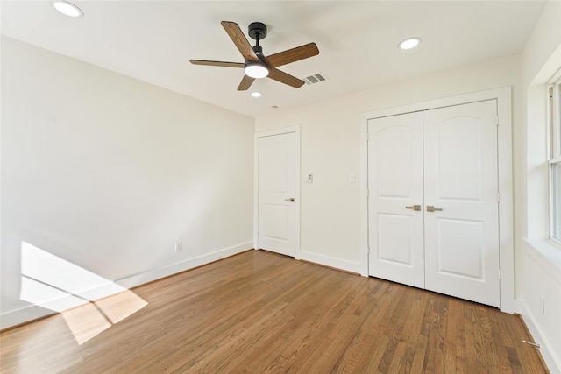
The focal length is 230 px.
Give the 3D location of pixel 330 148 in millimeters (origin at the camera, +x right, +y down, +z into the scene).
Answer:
(759, -581, 3488)

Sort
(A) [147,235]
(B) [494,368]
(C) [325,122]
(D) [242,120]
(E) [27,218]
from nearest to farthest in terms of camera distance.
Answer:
(B) [494,368] → (E) [27,218] → (A) [147,235] → (C) [325,122] → (D) [242,120]

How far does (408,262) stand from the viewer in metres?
2.83

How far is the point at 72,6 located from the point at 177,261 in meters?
2.85

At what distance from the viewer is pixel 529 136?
6.65 ft

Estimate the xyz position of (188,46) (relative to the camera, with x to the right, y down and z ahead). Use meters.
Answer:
(-0.86, -1.30, 2.15)

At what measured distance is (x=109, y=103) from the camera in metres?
2.61

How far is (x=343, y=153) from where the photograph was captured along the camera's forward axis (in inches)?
132

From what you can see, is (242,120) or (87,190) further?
(242,120)

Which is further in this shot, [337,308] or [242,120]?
[242,120]

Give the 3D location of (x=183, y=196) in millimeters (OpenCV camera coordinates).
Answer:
(-1403, 140, 3355)

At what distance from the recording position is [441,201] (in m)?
2.60

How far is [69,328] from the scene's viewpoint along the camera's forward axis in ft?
6.68

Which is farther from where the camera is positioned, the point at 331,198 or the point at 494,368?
the point at 331,198

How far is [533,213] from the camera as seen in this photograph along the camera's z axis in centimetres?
201

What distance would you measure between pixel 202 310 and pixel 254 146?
2937 millimetres

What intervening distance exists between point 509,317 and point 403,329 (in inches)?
43.2

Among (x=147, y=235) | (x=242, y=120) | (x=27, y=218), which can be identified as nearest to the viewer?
(x=27, y=218)

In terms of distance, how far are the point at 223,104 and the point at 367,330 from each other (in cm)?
351

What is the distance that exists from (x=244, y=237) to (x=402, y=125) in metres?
3.11

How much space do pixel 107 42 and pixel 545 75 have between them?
12.1 feet

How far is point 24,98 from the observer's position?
6.88ft

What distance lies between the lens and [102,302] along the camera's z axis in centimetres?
249
